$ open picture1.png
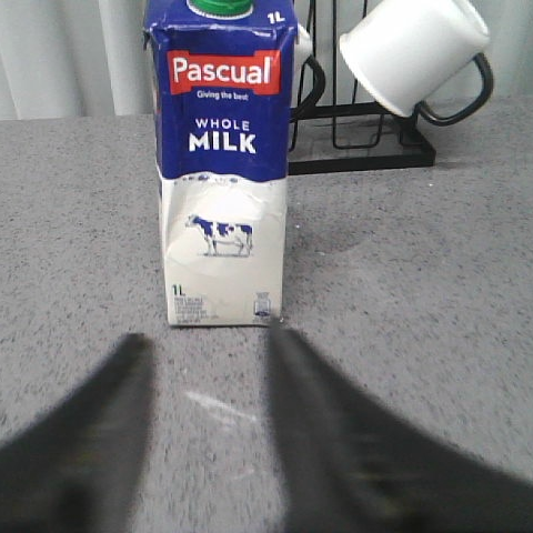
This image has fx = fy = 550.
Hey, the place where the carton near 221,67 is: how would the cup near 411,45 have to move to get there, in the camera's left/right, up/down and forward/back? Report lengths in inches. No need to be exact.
left: 6, then down: 3, then back: 7
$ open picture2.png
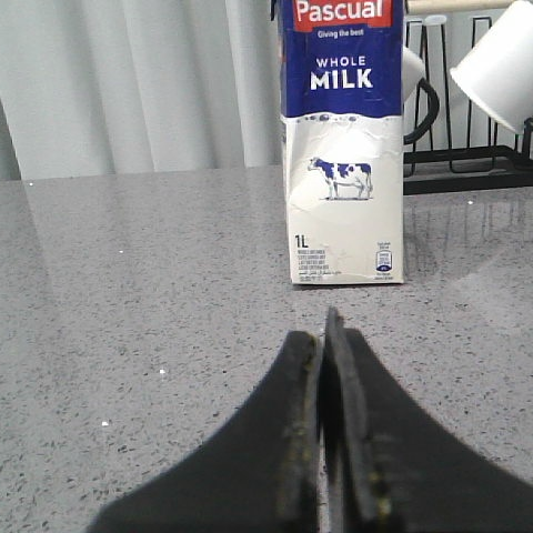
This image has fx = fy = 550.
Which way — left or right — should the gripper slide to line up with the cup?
right
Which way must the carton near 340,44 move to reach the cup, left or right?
right
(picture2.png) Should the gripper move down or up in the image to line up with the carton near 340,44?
up
